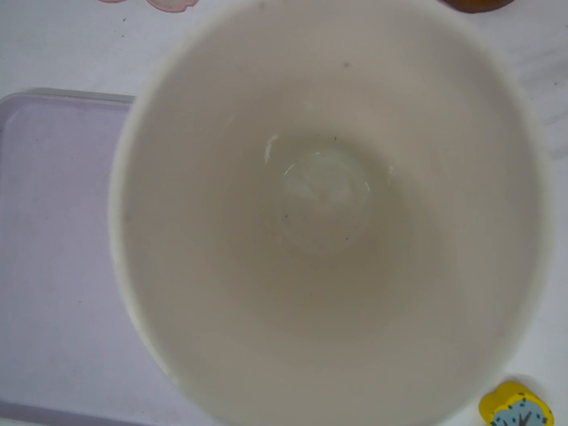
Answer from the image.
**Give me the direct distance from the spot at [562, 364] to the spot at [64, 340]. Report lengths in cm.**
approx. 43.5 cm

**Give me the direct distance from the spot at [30, 1] to the spot at [119, 319]. Report lengths in cm.**
approx. 28.4 cm

**Give me the direct distance from the spot at [525, 41] to the spot at [31, 228]. Report lengths in cm.**
approx. 46.1 cm

**what is distance of the spot at [64, 340] to the camera
Report lengths in cm.**
approx. 27.3 cm

**From where the camera sits, does the spot at [562, 364] lie nearer than the spot at [31, 228]?**
yes

**If you measured from the camera, would the spot at [59, 180] or the spot at [525, 41] be closer?**
the spot at [525, 41]

**How far is the spot at [119, 319] from where the picture was taken? Report lengths in cm.**
approx. 26.4 cm

